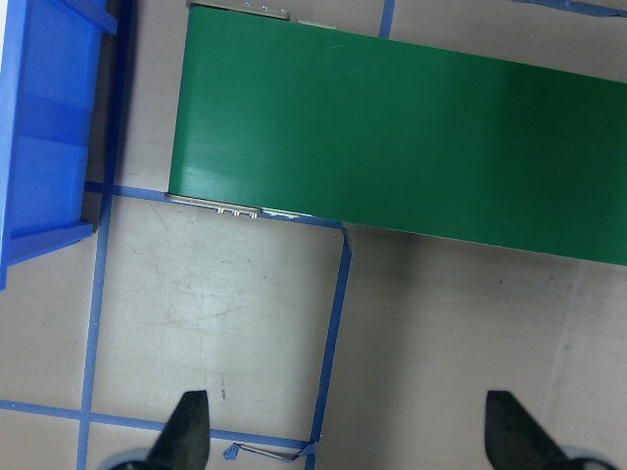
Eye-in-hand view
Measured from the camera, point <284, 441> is 484 millimetres away.
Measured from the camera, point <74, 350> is 465 millimetres away.
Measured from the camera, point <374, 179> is 377 millimetres away.
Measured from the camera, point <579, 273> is 468 millimetres away.
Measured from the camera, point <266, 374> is 474 millimetres away.
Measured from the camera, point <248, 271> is 458 millimetres away.
